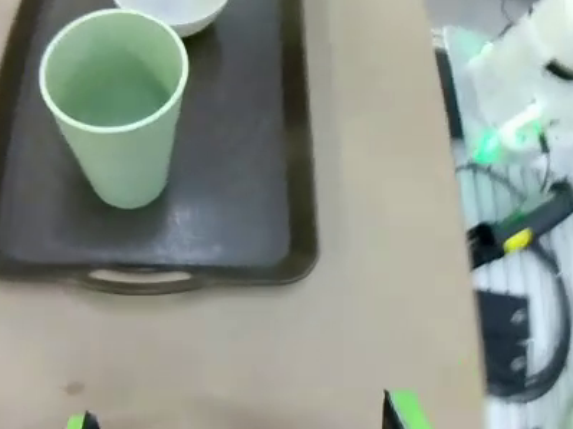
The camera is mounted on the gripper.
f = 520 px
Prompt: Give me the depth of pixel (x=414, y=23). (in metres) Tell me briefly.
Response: Estimated at 0.571 m.

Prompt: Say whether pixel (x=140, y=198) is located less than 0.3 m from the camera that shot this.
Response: Nope.

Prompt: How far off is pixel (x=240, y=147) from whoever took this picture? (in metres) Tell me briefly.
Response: It's 0.464 m away.

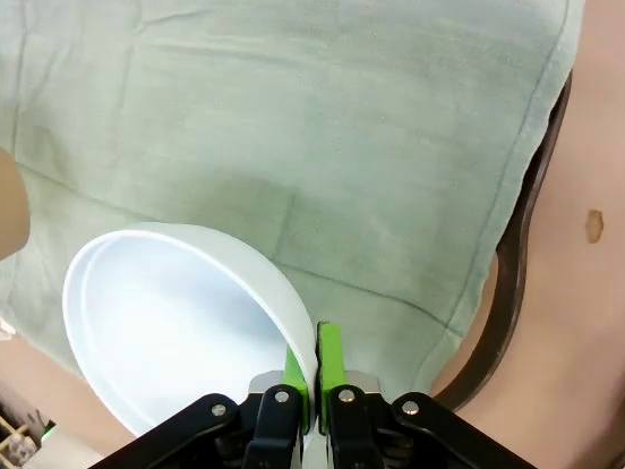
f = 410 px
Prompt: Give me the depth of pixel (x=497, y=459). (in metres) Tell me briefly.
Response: Estimated at 0.080 m.

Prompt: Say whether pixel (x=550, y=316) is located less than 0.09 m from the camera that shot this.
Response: Nope.

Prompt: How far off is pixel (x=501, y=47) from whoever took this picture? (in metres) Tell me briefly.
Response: It's 0.144 m away.

